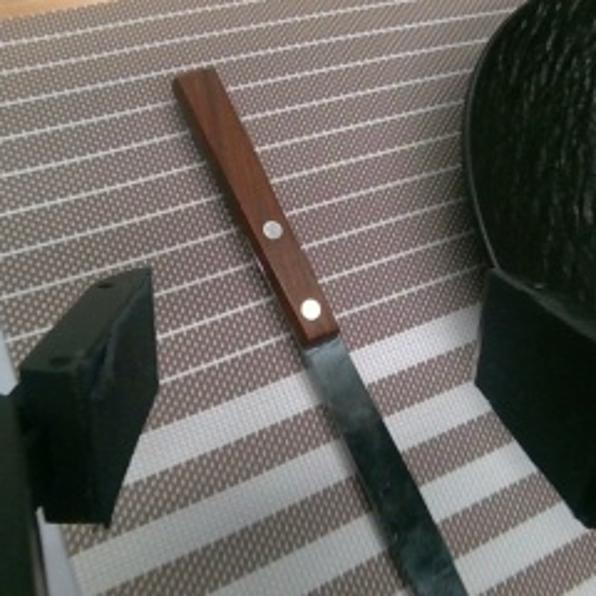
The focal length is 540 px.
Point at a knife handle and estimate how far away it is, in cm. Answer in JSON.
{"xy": [222, 135], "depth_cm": 17.4}
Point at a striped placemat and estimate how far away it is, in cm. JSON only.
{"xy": [85, 180], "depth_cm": 17.2}
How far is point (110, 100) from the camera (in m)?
0.183
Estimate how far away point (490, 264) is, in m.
0.164
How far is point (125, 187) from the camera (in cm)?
17.4
